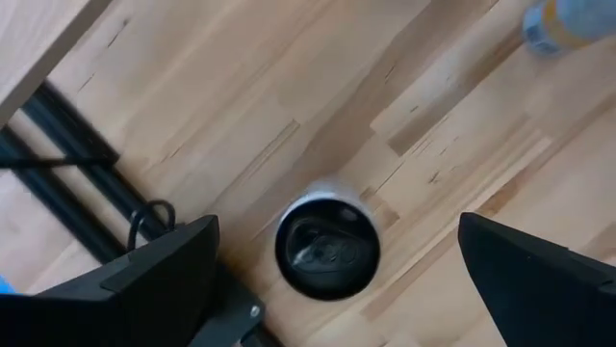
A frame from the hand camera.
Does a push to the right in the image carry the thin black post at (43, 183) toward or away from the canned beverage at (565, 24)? toward
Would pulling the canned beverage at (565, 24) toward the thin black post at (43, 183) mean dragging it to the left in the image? yes
